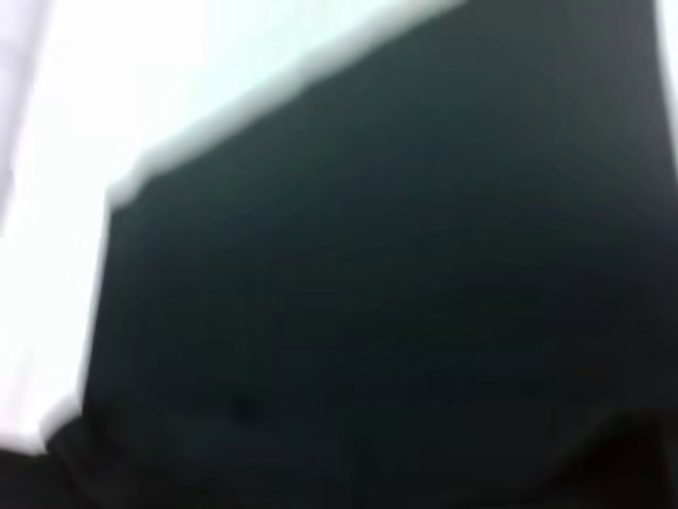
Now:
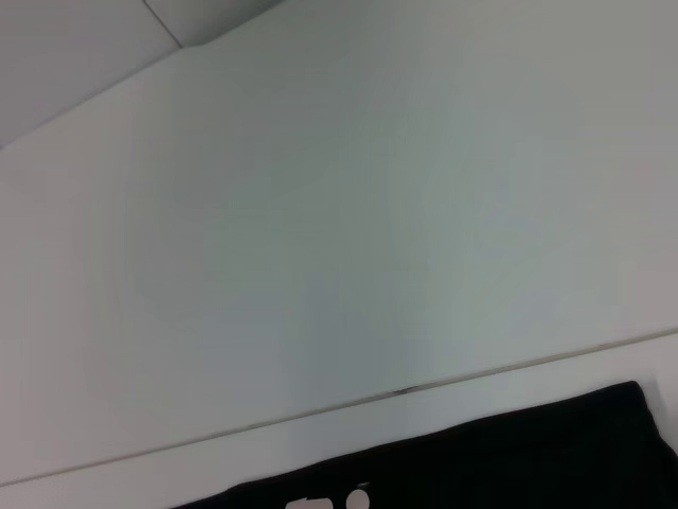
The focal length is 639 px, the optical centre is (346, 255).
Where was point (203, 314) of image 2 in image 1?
out of view
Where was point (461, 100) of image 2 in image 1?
out of view
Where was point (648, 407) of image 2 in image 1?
out of view
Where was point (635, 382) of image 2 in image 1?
out of view
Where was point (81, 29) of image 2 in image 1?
out of view
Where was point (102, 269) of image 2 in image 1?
out of view
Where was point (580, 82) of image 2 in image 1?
out of view
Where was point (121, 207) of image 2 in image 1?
out of view
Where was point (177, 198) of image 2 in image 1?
out of view
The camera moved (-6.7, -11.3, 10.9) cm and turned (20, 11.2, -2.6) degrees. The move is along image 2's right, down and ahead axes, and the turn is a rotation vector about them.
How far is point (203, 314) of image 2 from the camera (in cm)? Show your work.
Match in image 1: out of view, so can't triangulate
Estimated depth ≈ 53.1 cm
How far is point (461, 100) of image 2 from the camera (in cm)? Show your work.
Match in image 1: out of view, so can't triangulate
Estimated depth ≈ 51.9 cm
